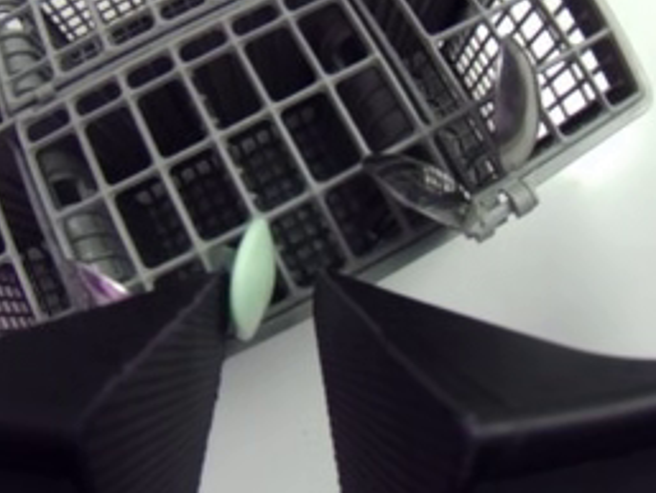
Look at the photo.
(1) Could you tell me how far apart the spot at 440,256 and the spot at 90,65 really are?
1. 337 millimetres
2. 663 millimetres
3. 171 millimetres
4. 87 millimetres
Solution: 3. 171 millimetres
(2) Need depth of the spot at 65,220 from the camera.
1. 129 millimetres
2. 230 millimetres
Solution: 1. 129 millimetres
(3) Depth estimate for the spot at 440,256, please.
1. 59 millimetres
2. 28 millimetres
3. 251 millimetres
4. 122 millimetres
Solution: 3. 251 millimetres
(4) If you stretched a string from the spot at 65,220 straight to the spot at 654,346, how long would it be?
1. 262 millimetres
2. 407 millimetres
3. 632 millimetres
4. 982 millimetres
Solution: 1. 262 millimetres
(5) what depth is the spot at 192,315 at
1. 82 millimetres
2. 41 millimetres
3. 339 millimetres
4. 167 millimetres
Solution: 1. 82 millimetres
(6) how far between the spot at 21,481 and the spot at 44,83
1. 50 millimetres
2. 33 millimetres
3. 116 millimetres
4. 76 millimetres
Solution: 3. 116 millimetres
